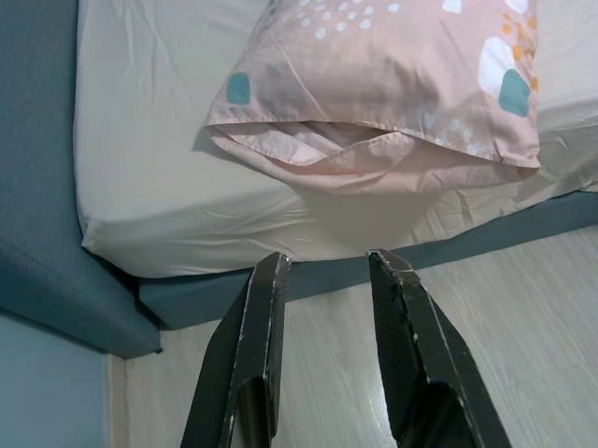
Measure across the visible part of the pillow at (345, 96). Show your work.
Physical size ≈ 39.9 cm
Endpoints: (217, 96), (536, 96)
Size in the image = 536 − 217 = 319 px
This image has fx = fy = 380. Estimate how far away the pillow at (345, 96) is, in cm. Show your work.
Distance from the camera = focal length × physical size / size in the image = 380 × 39.9 / 319 = 47.5 cm
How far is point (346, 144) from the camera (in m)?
0.51
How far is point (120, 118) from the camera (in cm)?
59.8
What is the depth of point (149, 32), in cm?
71.1
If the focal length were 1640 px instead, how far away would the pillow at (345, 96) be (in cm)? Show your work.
Distance from the camera = focal length × physical size / size in the image = 1640 × 39.9 / 319 = 205.1 cm
